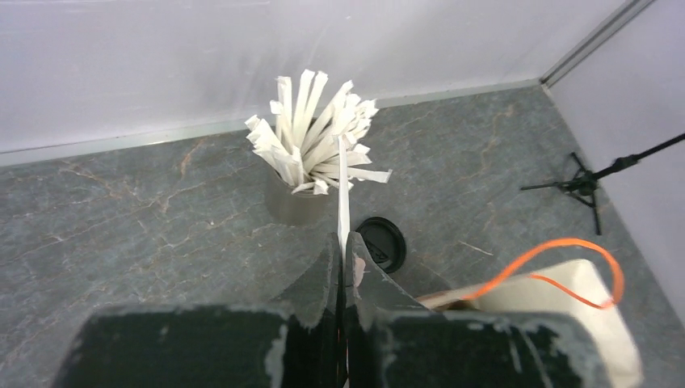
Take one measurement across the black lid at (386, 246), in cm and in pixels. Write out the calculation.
Actual size ≈ 9.2 cm
Endpoints: (371, 218), (399, 268)
Size in the image = sqrt((399 - 371)^2 + (268 - 218)^2) = 57 px
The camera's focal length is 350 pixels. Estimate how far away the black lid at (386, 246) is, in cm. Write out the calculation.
Distance = focal length * actual size / size in the image = 350 * 9.2 / 57 = 56.5 cm
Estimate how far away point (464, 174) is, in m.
0.68
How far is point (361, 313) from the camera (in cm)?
6.9
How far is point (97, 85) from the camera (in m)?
0.46
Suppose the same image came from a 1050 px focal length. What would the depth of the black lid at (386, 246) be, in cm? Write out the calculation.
Distance = focal length * actual size / size in the image = 1050 * 9.2 / 57 = 169.5 cm
